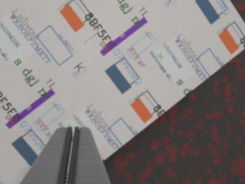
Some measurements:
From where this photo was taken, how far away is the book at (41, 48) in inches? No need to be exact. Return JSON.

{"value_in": 4}

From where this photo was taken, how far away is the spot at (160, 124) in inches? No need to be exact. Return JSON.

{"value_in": 6}

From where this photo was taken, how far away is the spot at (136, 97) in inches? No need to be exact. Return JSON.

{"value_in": 5}

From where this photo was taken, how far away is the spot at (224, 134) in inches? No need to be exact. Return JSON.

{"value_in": 7}

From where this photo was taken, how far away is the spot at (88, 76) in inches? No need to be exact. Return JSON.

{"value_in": 5}

